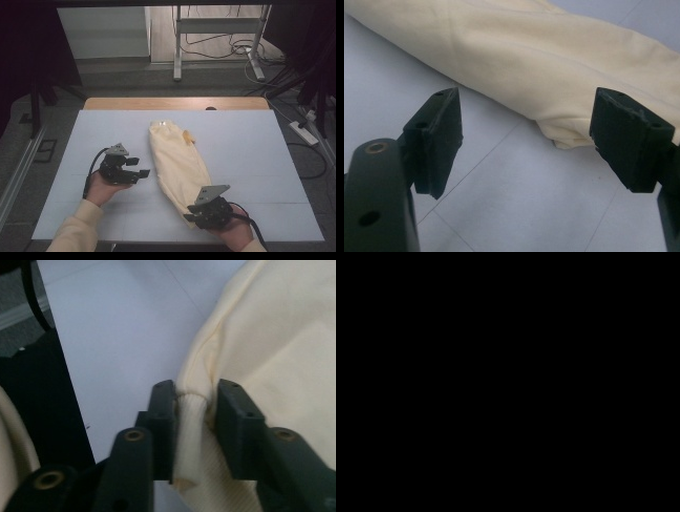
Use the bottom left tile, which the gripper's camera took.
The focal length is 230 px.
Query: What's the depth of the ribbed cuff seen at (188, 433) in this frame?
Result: around 0.082 meters
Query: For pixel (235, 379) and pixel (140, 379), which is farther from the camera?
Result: pixel (140, 379)
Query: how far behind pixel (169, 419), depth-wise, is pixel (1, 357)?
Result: around 0.234 meters
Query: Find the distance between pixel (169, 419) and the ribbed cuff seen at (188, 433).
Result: around 0.012 meters
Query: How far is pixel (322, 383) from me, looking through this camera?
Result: around 0.112 meters
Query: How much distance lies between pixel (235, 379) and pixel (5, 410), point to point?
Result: around 0.220 meters
